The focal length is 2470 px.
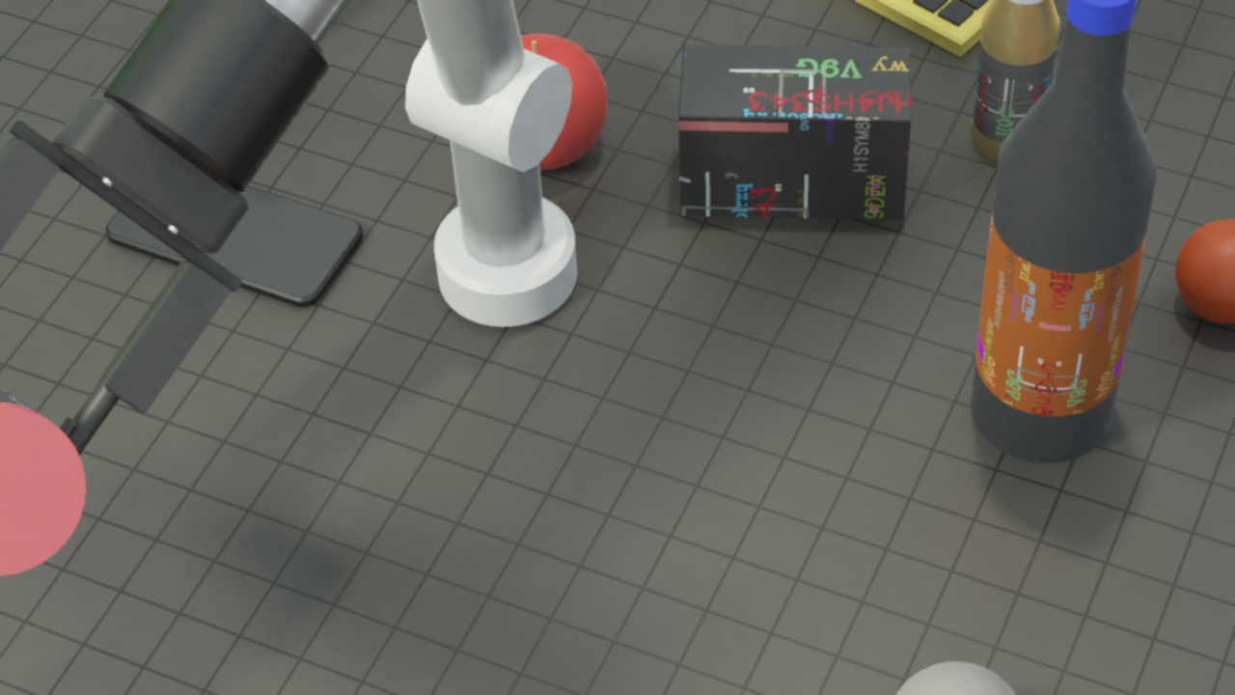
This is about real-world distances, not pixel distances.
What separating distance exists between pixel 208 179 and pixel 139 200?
30 mm

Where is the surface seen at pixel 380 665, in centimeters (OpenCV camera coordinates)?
(-11.9, 16.0, 124.4)

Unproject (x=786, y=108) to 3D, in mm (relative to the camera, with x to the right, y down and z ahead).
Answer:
(94, -133, 1376)

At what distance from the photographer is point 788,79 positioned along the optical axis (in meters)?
1.391

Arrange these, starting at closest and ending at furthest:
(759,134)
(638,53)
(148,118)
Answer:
(148,118)
(759,134)
(638,53)

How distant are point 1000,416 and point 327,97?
47.4 centimetres

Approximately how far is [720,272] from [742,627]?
24.2cm

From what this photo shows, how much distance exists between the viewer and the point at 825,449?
1.323 metres

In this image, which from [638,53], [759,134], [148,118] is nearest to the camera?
[148,118]

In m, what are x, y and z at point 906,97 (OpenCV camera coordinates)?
(0.161, -0.140, 1.378)

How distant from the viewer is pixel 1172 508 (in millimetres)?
1289

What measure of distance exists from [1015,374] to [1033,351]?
0.023 meters

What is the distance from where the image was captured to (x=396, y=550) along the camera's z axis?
1.290 meters

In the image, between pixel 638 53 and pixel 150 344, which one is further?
pixel 638 53

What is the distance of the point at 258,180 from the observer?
1.469 metres

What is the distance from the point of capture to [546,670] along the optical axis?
4.063 feet

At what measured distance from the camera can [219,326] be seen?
54.92 inches

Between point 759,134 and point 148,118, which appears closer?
point 148,118

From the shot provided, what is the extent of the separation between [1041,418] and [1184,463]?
0.087m

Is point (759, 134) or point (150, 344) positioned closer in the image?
point (150, 344)

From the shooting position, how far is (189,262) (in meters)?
1.050

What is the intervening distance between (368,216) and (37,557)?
533 mm

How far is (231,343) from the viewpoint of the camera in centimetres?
138.7
